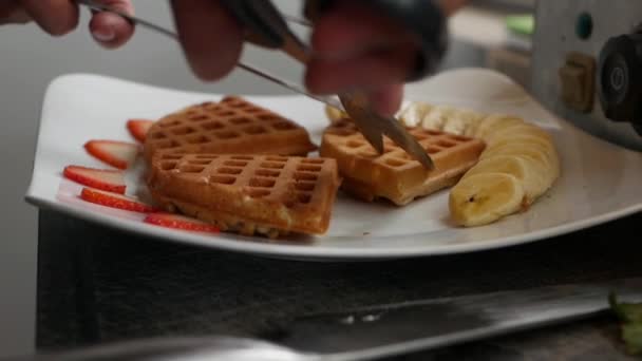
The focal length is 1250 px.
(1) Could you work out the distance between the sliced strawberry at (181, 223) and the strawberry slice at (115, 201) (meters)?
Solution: About 0.037 metres, straight-line.
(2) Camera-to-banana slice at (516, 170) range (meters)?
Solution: The camera is 0.609 metres from the banana slice at (516, 170).
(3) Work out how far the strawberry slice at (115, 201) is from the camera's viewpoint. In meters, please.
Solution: The depth is 0.571 metres.
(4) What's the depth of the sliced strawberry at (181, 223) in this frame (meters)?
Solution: It's roughly 0.555 metres from the lens.
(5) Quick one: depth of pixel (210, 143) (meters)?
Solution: Depth: 0.654 metres.
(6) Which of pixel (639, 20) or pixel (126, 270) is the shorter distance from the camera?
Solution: Closer: pixel (126, 270)
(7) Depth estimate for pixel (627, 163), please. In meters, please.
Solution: Approximately 0.637 metres.
